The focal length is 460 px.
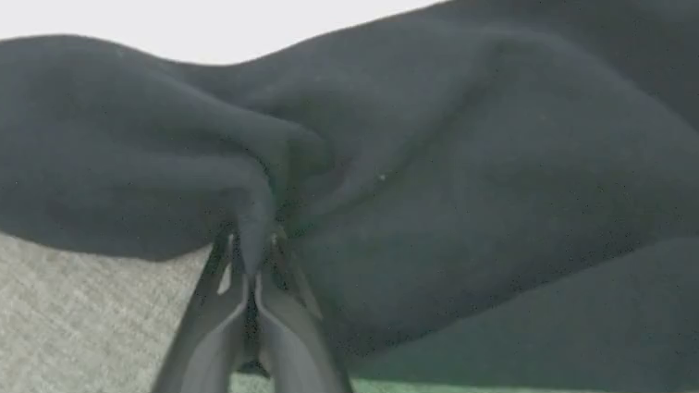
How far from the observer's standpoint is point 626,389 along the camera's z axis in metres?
0.116

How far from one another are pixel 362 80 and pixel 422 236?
0.035m

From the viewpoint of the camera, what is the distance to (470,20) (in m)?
0.106

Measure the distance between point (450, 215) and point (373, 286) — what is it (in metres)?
0.022

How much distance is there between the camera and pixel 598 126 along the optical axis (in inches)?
4.13

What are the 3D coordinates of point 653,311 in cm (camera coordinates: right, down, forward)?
(6.6, 2.5, 11.6)

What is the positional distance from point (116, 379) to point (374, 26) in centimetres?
9.7

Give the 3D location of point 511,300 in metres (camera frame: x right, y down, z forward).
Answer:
(0.035, 0.023, 0.110)

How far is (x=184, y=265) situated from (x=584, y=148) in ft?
0.289

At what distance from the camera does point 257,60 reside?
0.324ft

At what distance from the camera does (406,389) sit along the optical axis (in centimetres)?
10.8

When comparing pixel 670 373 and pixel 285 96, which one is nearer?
pixel 285 96

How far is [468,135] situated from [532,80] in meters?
0.018

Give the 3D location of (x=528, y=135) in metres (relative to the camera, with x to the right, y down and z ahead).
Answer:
(0.036, -0.013, 0.103)

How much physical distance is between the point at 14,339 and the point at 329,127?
8.5 cm

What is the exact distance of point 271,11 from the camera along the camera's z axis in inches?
3.91

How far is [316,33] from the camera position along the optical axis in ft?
0.334

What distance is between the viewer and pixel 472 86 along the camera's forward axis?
0.101 metres

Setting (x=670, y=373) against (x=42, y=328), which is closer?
(x=42, y=328)

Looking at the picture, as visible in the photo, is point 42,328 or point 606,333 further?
point 606,333

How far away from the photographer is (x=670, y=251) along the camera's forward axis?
114 millimetres
